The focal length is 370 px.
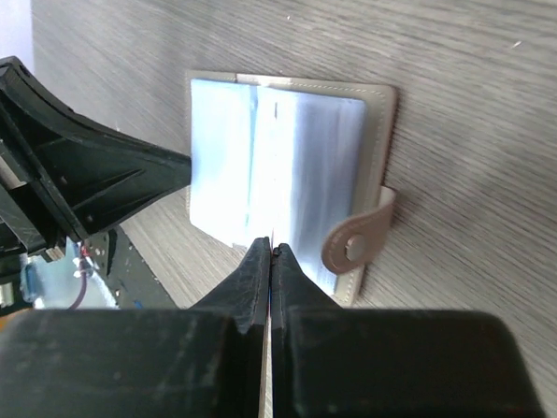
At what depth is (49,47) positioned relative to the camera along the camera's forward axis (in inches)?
18.51

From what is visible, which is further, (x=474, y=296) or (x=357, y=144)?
(x=357, y=144)

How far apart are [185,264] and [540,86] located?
0.261 m

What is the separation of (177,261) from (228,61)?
0.173 meters

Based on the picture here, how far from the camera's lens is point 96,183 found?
0.706ft

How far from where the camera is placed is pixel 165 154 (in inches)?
9.27

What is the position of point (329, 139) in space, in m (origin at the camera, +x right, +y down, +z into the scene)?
(0.024, -0.033, 0.174)

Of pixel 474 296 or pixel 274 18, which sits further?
pixel 274 18

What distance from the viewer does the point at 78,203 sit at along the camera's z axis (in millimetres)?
213

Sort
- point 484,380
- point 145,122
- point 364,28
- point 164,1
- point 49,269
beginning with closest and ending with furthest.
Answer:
point 484,380
point 364,28
point 164,1
point 145,122
point 49,269

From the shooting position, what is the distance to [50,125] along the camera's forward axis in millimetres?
185

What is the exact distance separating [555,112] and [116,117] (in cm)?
35.0

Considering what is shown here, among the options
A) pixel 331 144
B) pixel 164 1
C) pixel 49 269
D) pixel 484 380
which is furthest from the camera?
pixel 49 269

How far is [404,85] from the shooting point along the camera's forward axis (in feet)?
0.474

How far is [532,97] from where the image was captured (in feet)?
0.378

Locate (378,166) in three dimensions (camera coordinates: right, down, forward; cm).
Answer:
(4.4, -1.8, 15.9)

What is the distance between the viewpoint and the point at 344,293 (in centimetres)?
18.2

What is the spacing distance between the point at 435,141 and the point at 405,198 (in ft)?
0.086

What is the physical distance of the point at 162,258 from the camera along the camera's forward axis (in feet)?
1.095

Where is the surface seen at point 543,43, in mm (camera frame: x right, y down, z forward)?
(82, -51, 111)

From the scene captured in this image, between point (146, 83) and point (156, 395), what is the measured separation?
311 mm

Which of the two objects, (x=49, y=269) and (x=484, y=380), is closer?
(x=484, y=380)

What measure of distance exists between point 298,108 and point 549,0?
0.105 meters
